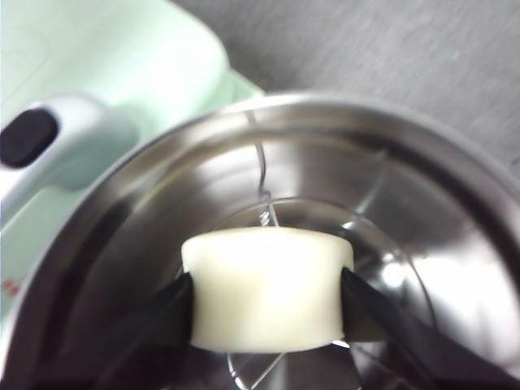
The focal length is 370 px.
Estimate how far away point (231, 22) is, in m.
0.274
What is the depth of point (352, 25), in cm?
27.4
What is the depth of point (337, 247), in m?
0.143
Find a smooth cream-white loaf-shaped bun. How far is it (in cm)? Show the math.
Location: (266, 282)
Opposite edges: (267, 227), (267, 352)
Apparent size = 352 − 227 = 125 px
True size ≈ 4.1 cm
Distance from the camera = focal length × true size / apparent size = 370 × 4.1 / 125 = 12.1 cm
